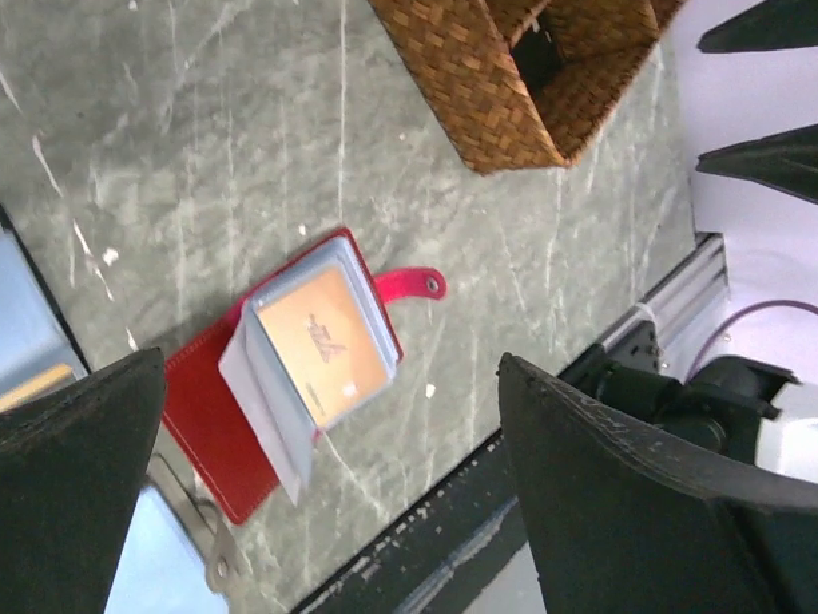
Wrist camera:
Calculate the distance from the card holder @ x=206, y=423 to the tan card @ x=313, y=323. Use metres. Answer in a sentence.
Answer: From the card holder @ x=206, y=423 to the tan card @ x=313, y=323 it is 0.082 metres.
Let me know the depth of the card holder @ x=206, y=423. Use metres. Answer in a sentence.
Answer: The z-distance from the camera to the card holder @ x=206, y=423 is 0.301 metres.
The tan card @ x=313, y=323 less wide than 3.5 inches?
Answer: Yes.
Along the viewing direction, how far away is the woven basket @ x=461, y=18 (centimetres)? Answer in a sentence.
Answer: The depth of the woven basket @ x=461, y=18 is 32.1 centimetres.
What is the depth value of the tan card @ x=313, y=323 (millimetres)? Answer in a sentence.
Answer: From the viewpoint of this photo, the tan card @ x=313, y=323 is 336 millimetres away.
